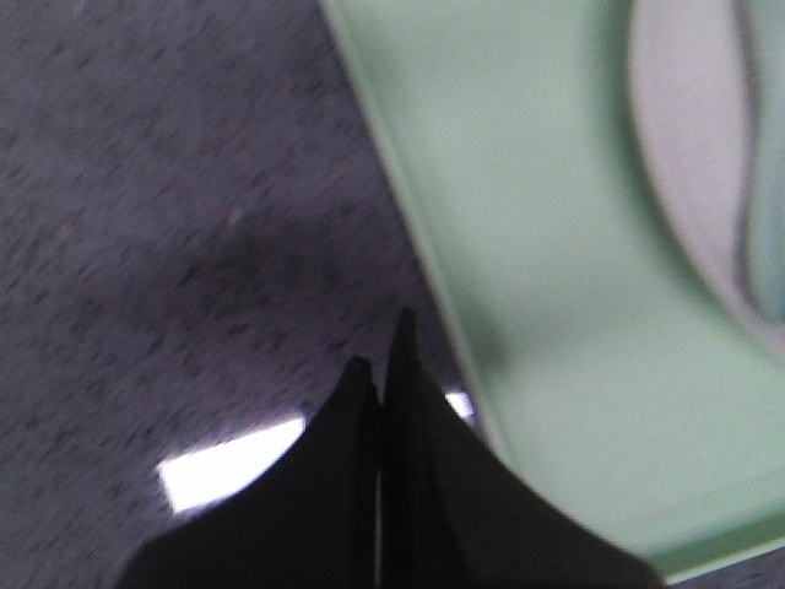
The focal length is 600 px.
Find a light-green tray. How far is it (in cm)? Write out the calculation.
Position in the image: (628, 399)
Endpoints: (443, 316), (665, 228)
Span in the image = sqrt((665 - 443)^2 + (316 - 228)^2) = 239 px
True span ≈ 8.2 cm
Distance = focal length * true span / span in the image = 600 * 8.2 / 239 = 20.6 cm
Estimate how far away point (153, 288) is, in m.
0.20
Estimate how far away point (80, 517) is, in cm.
19.6
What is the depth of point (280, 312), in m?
0.20
